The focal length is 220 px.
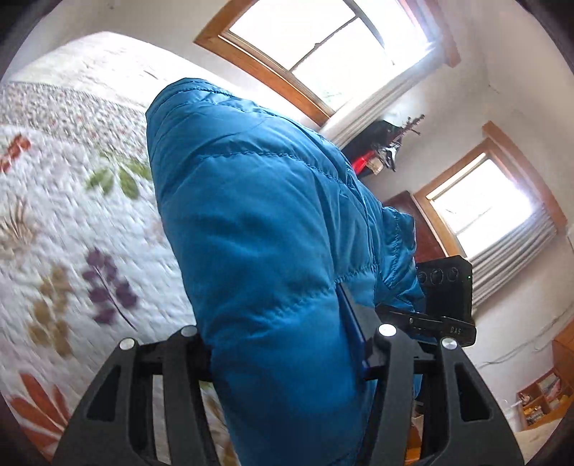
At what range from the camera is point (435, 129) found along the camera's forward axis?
1.83 metres

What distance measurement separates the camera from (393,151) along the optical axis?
1959mm

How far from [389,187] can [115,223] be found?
8.684 feet

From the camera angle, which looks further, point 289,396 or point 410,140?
point 410,140

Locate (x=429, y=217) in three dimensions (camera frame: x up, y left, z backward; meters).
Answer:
(0.212, -1.599, -2.130)

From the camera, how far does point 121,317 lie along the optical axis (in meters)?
0.14

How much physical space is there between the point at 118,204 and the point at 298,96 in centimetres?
186.6

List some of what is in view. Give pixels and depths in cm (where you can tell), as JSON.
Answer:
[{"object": "floral quilt", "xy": [54, 215]}, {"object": "blue puffer jacket", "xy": [258, 229], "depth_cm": 8.0}]

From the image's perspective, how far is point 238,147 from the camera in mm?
92

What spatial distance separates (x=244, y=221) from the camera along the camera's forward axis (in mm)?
79

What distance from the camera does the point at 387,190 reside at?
240.7 cm

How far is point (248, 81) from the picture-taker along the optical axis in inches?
54.10

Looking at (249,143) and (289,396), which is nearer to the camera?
(289,396)

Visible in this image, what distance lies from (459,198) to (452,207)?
14.0 centimetres

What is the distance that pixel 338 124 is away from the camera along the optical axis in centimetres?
178.1

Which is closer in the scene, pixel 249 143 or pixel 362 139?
pixel 249 143

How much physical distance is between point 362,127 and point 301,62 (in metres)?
0.84

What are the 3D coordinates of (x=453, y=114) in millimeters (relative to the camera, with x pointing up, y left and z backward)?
(1351, -1838, -1654)
